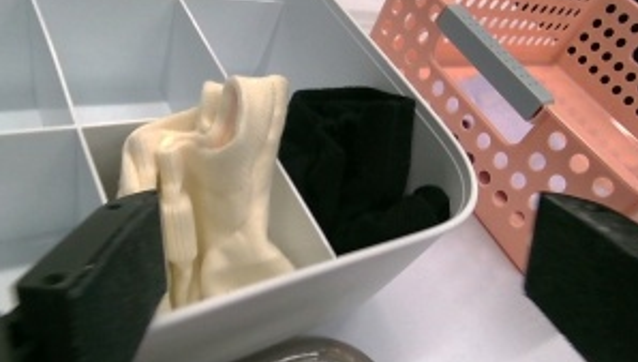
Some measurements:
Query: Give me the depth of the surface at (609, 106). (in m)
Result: 0.463 m
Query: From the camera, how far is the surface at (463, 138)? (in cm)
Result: 28.3 cm
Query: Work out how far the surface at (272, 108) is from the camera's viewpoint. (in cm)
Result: 14.5 cm
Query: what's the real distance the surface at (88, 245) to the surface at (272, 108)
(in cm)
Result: 8.3 cm
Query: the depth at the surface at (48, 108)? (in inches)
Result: 7.3 in
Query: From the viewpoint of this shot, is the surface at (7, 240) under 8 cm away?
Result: No
